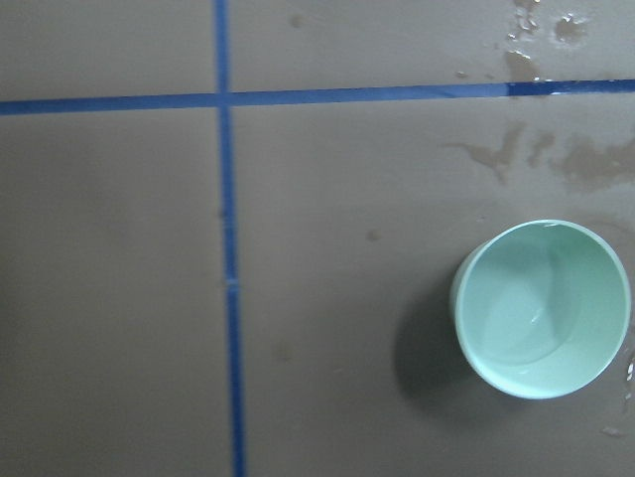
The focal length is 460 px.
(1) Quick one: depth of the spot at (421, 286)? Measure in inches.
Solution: About 13.6 inches
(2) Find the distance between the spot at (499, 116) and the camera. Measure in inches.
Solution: About 13.6 inches
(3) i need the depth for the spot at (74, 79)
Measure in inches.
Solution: About 12.8 inches
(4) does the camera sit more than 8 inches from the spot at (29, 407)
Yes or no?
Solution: Yes
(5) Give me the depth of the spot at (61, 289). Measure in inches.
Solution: About 13.0 inches
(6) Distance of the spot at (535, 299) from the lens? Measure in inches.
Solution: About 13.5 inches
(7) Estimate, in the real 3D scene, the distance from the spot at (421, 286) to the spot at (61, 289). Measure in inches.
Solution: About 10.3 inches
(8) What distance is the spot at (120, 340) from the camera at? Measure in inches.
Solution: About 13.1 inches
